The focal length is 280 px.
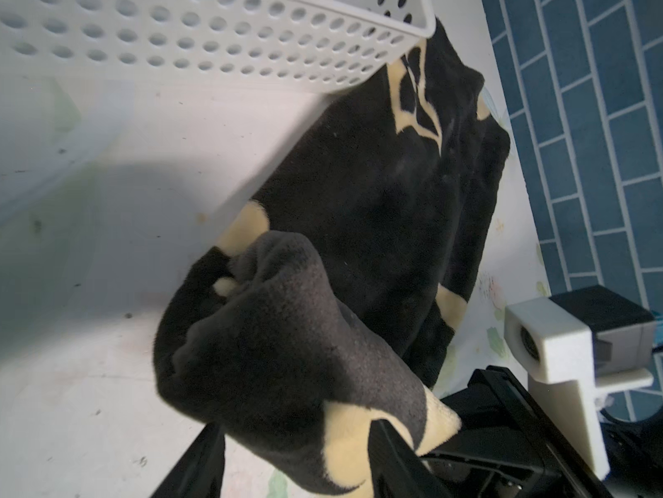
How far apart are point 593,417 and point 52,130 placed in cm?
30.5

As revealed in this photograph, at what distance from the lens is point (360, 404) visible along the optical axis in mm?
107

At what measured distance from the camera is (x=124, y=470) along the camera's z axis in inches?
5.50

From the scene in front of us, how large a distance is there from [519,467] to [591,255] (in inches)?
19.60

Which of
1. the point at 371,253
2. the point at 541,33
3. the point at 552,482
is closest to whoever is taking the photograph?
the point at 552,482

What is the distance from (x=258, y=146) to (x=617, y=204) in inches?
21.92

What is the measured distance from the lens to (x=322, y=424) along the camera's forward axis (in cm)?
10.2

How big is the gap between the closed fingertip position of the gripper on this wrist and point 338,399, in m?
0.02

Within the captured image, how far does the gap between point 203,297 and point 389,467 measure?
0.13 meters

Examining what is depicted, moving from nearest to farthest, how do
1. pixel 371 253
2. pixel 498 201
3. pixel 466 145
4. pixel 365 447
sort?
pixel 365 447 < pixel 371 253 < pixel 466 145 < pixel 498 201

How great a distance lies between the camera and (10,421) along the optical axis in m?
0.12

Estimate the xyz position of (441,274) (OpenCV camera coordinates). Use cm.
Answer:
(10.5, 2.4, 28.4)

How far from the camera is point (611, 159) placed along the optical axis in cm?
46.9

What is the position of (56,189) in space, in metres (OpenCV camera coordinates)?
(-0.149, -0.030, 0.136)

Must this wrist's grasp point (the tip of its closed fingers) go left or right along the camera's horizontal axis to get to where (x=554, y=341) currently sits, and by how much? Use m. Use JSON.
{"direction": "right", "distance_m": 0.111}

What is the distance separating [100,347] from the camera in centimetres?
14.0

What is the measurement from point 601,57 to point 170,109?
58.1 cm

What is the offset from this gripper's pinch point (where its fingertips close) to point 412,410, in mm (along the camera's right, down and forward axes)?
(47, 16, 38)

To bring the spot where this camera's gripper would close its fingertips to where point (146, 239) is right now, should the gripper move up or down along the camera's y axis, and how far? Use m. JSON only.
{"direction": "up", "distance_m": 0.059}

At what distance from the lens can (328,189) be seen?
0.708 ft

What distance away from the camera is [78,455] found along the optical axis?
12.9 cm

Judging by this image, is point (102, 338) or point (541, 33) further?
point (541, 33)

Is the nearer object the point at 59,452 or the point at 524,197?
the point at 59,452

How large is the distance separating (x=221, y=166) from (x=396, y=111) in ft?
0.54

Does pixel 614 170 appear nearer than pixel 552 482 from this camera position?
No

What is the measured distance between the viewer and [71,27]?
11.2 centimetres

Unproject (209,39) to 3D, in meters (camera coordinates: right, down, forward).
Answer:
(-0.066, -0.104, 0.145)
